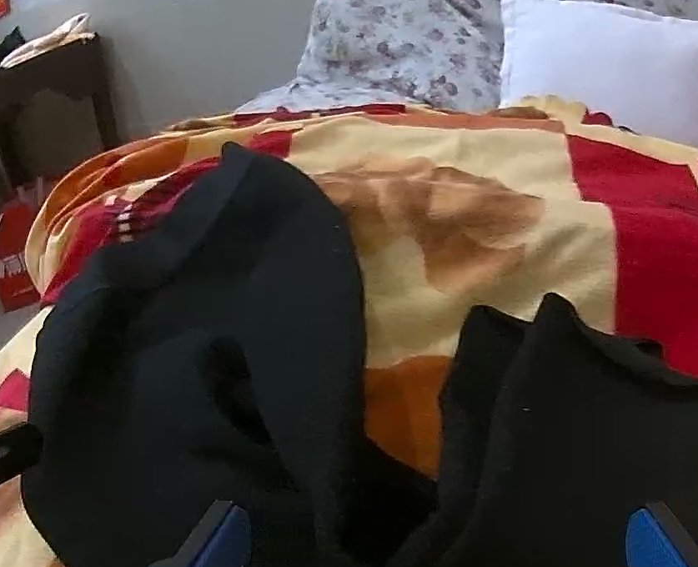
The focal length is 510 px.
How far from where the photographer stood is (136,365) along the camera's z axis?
292 millimetres

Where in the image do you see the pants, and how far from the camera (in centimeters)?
[276, 411], 21.6 centimeters

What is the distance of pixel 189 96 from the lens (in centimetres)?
153.2

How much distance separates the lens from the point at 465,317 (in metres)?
0.285

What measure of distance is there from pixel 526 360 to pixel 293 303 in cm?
11.7

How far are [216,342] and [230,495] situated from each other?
8.7 cm

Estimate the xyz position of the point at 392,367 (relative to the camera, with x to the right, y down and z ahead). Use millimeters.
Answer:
(24, 47, 285)

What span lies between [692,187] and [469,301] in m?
0.276

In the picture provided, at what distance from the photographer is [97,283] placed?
0.337 metres

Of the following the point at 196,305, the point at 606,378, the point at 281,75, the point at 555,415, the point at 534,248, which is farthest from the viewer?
the point at 281,75

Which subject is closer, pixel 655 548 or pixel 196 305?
pixel 655 548

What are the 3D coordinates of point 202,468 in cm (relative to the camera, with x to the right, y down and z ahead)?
(-7.0, 8.1, 21.9)

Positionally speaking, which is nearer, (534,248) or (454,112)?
(534,248)

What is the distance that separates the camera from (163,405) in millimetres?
252

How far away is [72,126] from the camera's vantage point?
5.566ft

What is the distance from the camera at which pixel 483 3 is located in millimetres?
813

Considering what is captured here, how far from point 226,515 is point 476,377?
6.77 inches

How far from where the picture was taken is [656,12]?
2.233 feet
